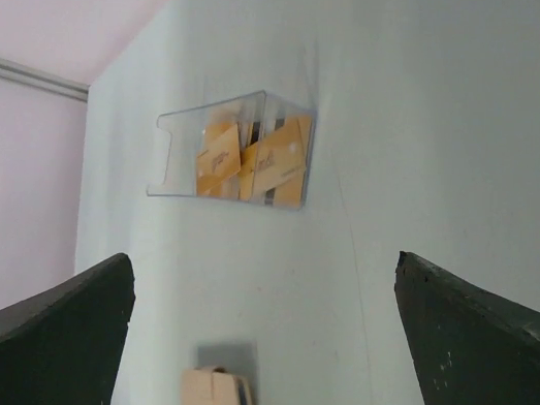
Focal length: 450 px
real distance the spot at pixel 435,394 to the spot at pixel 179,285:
18.1 inches
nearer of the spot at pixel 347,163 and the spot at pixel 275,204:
the spot at pixel 347,163
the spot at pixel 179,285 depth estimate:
21.4 inches
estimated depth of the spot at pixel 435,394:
4.5 inches
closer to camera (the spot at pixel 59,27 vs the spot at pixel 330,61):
the spot at pixel 330,61
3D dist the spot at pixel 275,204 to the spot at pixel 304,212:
1.6 inches
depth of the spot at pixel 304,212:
15.7 inches
